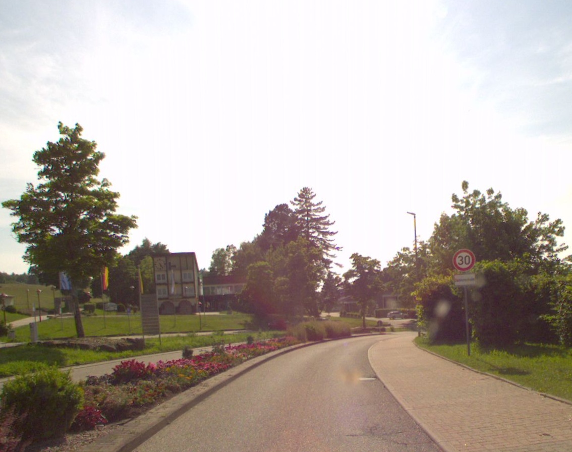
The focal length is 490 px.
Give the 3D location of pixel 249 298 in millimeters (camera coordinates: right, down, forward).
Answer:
(-4649, 9722, 66742)

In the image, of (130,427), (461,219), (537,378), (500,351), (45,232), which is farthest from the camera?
(461,219)

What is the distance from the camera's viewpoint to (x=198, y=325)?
6535 cm

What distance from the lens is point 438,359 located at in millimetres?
13619

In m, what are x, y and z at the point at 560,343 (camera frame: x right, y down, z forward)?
(9.40, 3.86, 15.36)

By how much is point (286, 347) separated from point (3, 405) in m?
17.5

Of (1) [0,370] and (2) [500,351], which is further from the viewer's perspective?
(1) [0,370]

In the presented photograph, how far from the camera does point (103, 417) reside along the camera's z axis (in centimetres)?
688

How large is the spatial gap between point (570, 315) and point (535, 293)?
2.87 m

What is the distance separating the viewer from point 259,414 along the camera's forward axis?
24.4 feet

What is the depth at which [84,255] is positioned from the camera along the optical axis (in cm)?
2198

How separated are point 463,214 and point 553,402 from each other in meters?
21.8

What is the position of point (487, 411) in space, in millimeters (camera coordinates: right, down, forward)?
(2858, 2561, 6346)

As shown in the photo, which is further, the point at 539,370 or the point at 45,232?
the point at 45,232

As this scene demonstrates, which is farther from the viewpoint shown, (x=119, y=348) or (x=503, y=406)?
(x=119, y=348)

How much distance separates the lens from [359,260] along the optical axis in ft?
196

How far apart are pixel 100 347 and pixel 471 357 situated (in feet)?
51.3

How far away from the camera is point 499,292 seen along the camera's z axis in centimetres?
1488

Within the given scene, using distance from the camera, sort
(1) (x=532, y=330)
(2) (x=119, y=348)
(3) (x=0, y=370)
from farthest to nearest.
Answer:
(2) (x=119, y=348) > (1) (x=532, y=330) > (3) (x=0, y=370)

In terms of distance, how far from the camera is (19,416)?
18.8 ft

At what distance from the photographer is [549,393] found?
6912 millimetres

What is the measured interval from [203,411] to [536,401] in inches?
208

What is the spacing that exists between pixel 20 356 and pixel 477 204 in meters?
23.4
